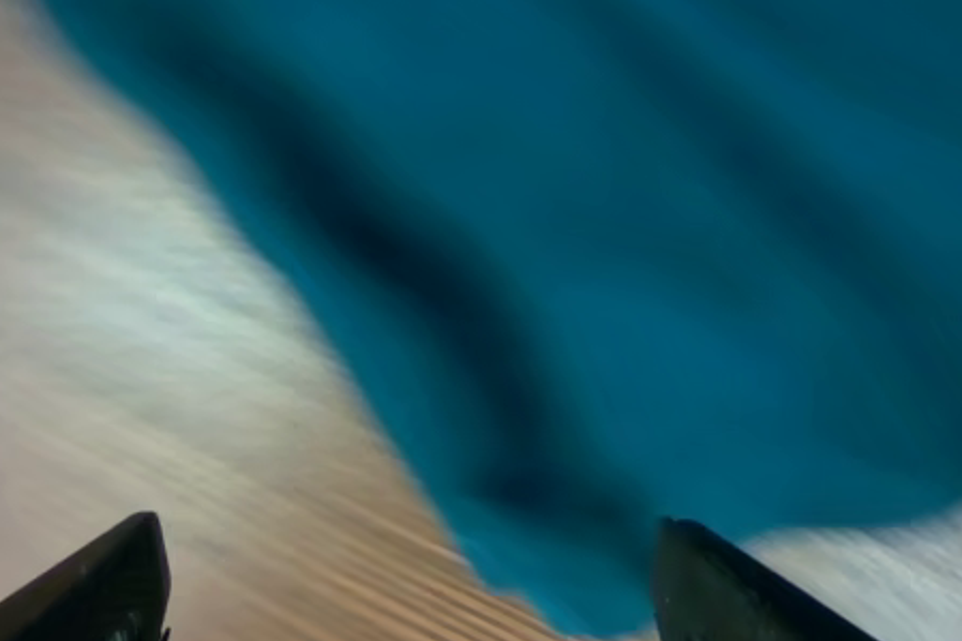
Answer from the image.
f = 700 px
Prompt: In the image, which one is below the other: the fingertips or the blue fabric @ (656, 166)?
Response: the fingertips

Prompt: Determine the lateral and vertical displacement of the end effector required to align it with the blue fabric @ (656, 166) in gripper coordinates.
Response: 38 millimetres to the right; 43 millimetres up

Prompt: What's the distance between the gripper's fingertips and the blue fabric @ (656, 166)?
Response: 71 millimetres

